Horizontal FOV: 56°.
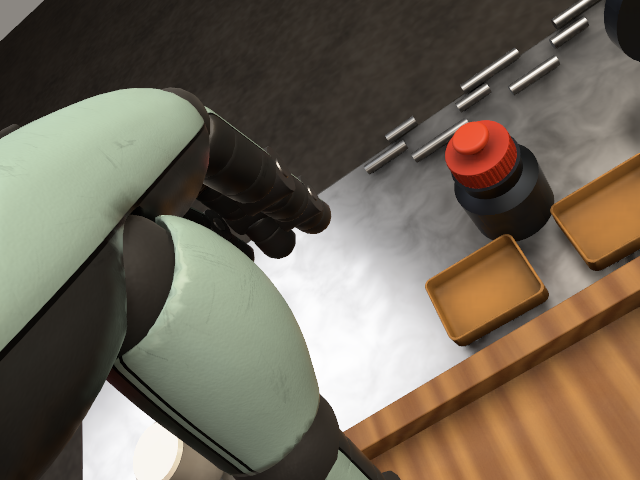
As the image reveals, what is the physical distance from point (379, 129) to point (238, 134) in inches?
84.04

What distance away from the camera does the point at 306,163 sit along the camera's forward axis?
2.376m

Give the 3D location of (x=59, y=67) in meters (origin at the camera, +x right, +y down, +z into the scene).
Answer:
(-1.880, -1.245, 4.322)

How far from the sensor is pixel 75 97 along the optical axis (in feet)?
12.854

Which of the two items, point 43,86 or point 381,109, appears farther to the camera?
point 43,86

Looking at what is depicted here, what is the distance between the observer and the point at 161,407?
0.093 m

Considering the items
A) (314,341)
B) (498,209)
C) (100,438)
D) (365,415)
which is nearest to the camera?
(498,209)

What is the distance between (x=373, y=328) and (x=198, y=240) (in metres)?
0.703

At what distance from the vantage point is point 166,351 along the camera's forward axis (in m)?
0.088

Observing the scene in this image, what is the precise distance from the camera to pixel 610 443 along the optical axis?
21.78 inches

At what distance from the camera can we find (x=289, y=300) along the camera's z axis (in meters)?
0.883

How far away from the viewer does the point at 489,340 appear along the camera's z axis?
688 mm

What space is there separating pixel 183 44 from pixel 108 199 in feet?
11.818

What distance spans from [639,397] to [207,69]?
2.929 meters

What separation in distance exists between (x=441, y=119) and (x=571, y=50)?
19.4 centimetres

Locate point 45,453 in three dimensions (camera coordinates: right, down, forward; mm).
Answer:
(-31, 24, 68)

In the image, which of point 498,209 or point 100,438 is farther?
point 100,438

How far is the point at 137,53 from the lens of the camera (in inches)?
146.05

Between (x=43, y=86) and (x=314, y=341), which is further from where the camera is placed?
(x=43, y=86)

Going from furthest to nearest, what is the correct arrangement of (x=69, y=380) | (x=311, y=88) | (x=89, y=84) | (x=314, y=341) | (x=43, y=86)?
(x=43, y=86), (x=89, y=84), (x=311, y=88), (x=314, y=341), (x=69, y=380)

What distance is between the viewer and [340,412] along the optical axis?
0.751 m

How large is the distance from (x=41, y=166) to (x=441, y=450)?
2.045ft

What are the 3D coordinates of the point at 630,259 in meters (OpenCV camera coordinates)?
(0.334, 0.021, 0.644)
